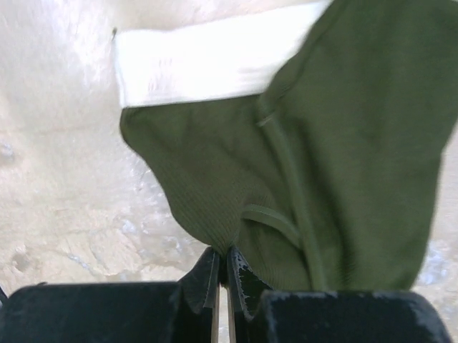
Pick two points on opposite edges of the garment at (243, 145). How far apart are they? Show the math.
Actual span ~ 18.5 cm
Edges: (129, 145), (444, 145)
Apparent span = 444 - 129 = 315 px
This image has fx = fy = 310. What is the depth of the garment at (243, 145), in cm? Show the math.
Depth = focal length * actual span / apparent span = 310 * 18.5 / 315 = 18.2 cm
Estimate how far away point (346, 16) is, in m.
0.167
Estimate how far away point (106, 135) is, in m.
0.190
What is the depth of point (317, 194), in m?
0.189
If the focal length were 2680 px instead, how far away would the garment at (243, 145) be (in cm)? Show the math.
Depth = focal length * actual span / apparent span = 2680 * 18.5 / 315 = 157.4 cm
